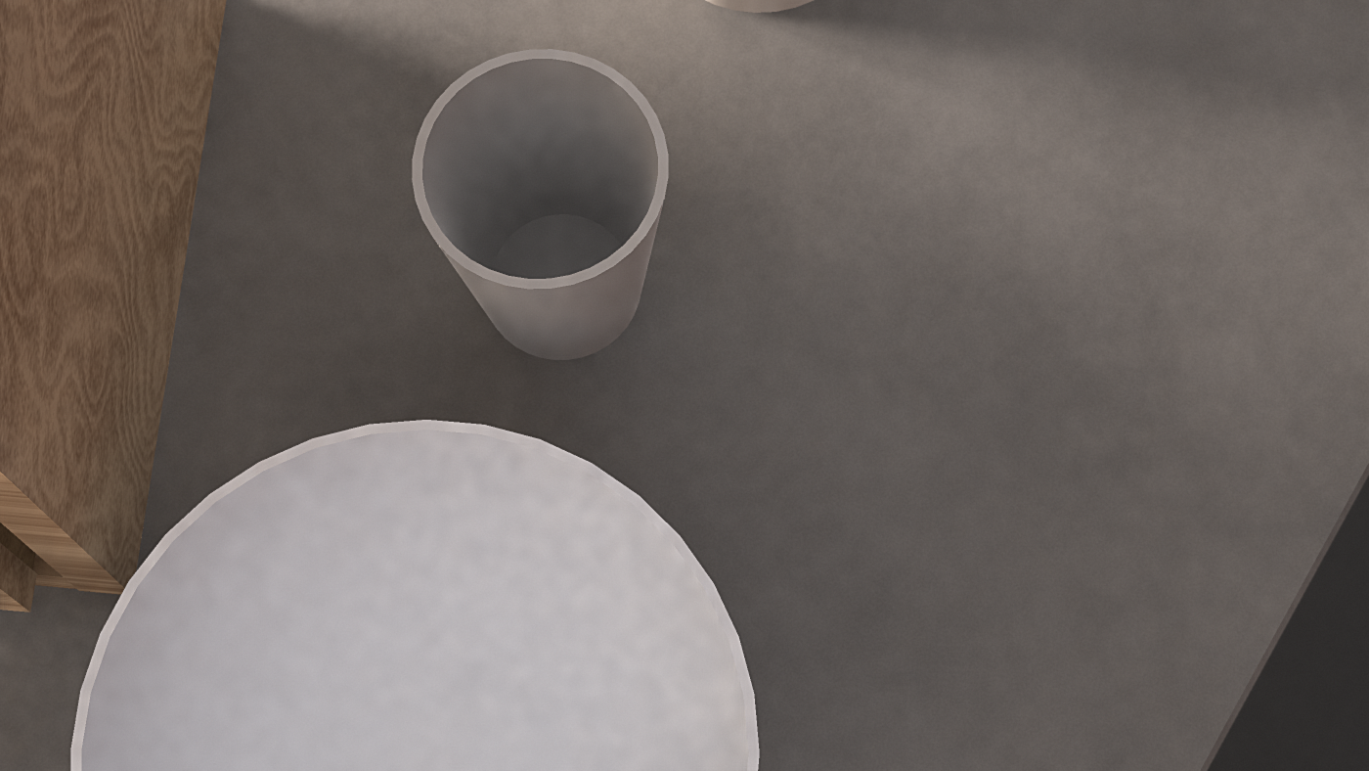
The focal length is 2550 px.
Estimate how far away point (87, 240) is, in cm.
71.0
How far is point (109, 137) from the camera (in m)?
0.723
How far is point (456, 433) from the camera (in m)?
0.733
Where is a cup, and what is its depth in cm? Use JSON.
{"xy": [545, 196], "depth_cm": 81.1}
